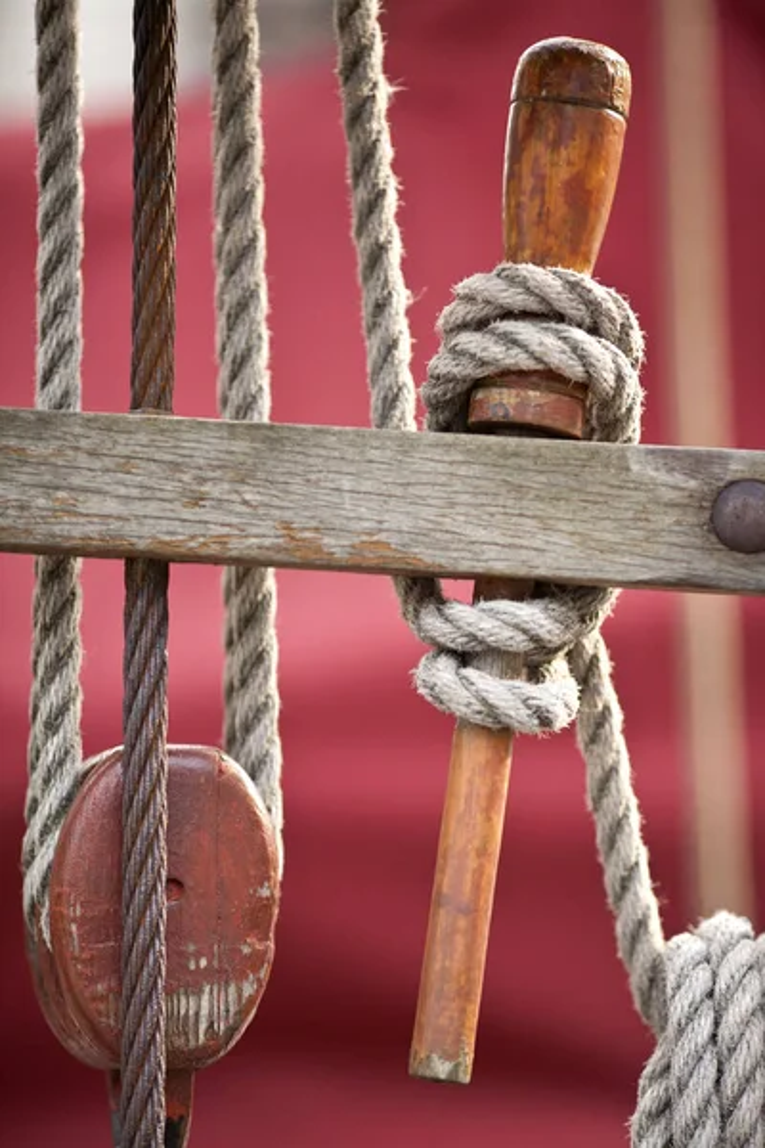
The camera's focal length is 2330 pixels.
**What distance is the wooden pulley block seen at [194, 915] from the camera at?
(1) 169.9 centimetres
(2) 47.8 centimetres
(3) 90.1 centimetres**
3

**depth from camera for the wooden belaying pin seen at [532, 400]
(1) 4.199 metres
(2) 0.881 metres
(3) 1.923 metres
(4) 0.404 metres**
2

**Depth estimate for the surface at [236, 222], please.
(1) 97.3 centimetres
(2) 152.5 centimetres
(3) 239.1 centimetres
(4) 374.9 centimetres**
1

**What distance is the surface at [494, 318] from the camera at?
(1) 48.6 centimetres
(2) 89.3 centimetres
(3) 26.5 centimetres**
2

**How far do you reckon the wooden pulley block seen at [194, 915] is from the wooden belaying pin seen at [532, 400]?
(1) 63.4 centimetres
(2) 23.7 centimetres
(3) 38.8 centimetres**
2

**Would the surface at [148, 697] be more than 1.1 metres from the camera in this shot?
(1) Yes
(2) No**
2

